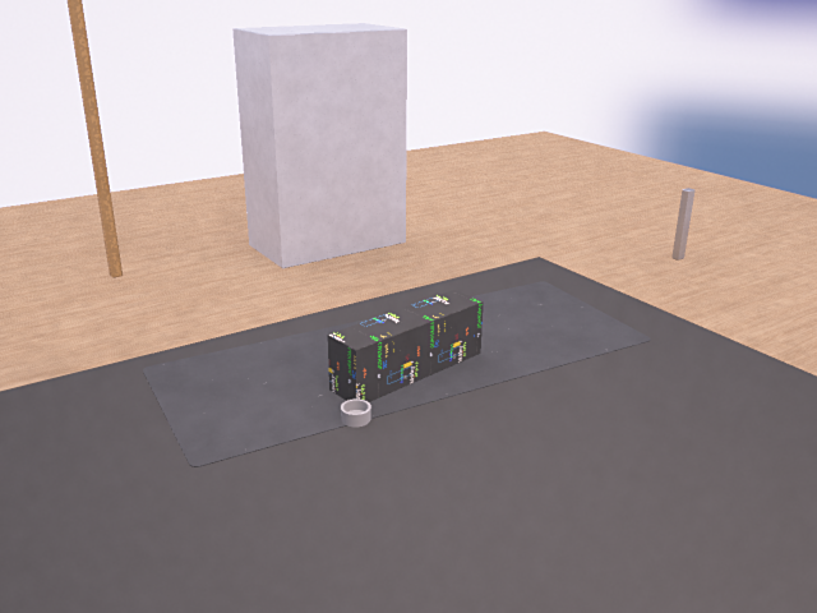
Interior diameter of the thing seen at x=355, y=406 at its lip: 1.1 inches
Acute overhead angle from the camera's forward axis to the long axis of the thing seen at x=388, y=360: 48 deg
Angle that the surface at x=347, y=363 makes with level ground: 90 deg
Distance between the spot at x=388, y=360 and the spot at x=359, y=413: 2.9 inches
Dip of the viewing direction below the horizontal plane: 24 deg
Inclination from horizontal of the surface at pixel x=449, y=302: 0 deg
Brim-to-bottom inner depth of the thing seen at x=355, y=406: 0.5 inches
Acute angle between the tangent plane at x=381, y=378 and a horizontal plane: 90 deg
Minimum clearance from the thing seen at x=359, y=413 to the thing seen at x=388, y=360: 0.3 inches
